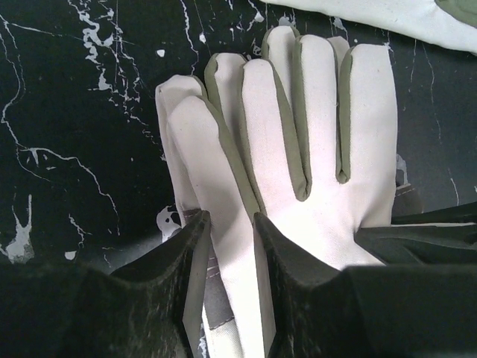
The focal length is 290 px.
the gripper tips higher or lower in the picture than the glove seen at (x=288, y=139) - Lower.
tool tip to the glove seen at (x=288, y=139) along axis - 4.8 cm.
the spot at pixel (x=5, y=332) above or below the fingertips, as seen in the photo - Below.
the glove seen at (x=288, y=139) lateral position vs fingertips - Right 3.3 cm.
